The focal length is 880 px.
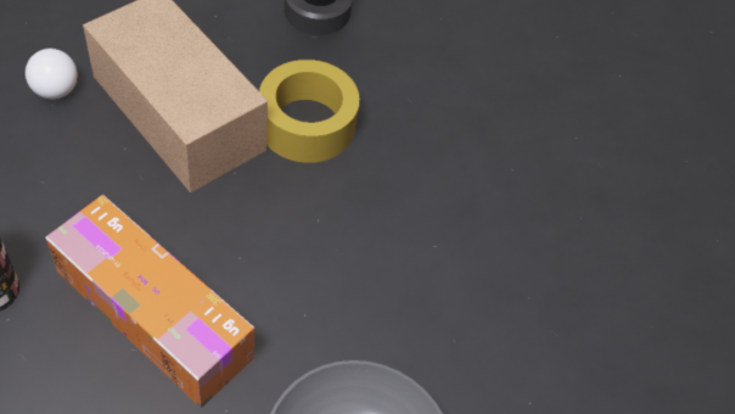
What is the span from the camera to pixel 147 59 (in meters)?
0.936

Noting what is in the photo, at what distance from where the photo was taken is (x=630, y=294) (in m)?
0.940

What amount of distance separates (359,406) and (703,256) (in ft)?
1.394

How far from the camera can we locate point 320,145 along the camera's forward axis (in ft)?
3.173

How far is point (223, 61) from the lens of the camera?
0.946 meters

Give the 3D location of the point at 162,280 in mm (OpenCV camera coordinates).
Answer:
(-191, 69, 806)

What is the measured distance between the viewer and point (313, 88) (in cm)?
102.5

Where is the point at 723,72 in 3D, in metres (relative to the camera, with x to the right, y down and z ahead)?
(0.450, -0.171, 1.145)

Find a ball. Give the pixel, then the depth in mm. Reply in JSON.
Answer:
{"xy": [51, 73], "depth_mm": 957}

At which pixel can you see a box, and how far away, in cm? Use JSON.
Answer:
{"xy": [178, 89], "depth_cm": 91.7}

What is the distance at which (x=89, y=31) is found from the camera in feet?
3.117

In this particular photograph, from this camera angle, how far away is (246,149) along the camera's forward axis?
3.152ft

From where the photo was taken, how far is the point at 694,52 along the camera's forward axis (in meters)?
1.160
